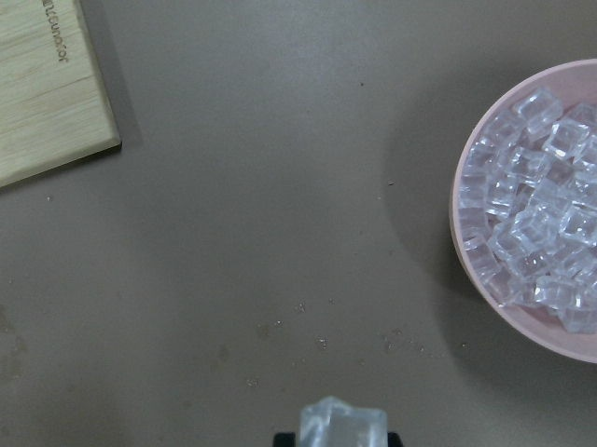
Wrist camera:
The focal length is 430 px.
A string stretched from the point at <64, 409> to the point at <579, 106> would measure 49.3 cm.
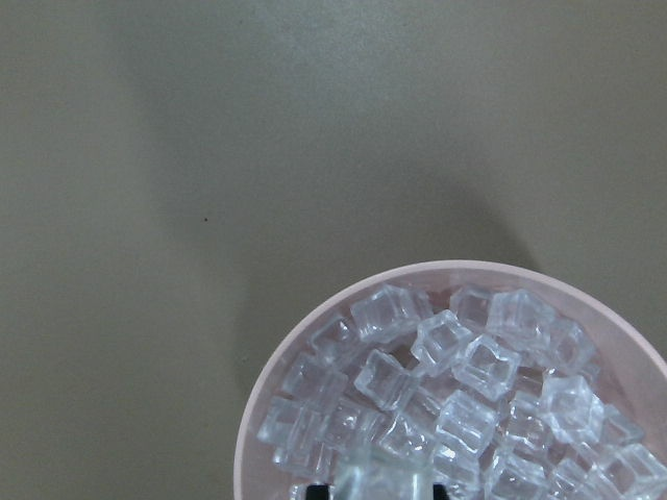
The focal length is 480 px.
A string stretched from the point at <637, 24> to the point at <158, 27> would measure 29.6 cm.
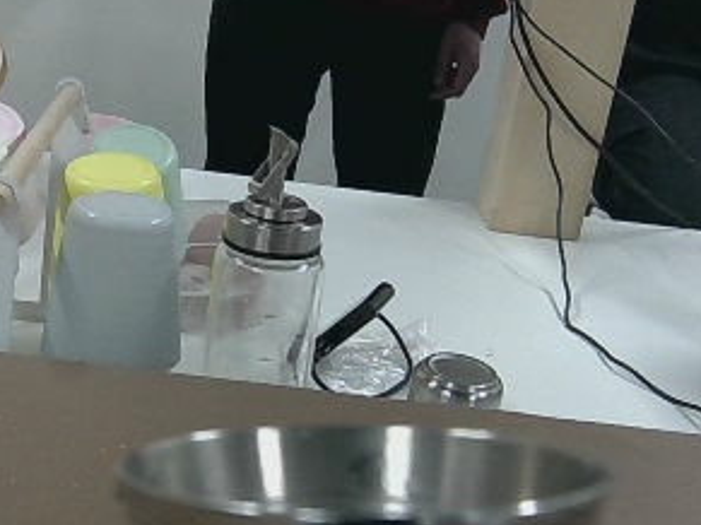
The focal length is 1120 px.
A string stretched from the point at <605, 299> to the point at <521, 251> would measure 11.2 cm.
